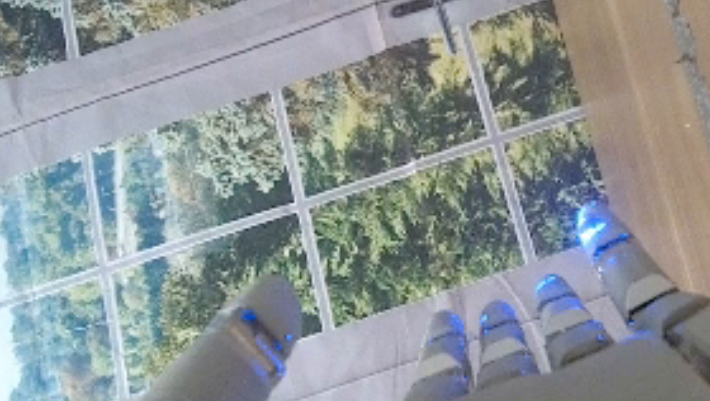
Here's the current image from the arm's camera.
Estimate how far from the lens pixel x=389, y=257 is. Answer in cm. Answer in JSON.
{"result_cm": 54.5}
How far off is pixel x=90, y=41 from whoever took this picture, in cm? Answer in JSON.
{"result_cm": 68.3}
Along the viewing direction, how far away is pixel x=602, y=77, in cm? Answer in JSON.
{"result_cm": 42.3}
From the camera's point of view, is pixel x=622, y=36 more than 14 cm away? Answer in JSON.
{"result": true}
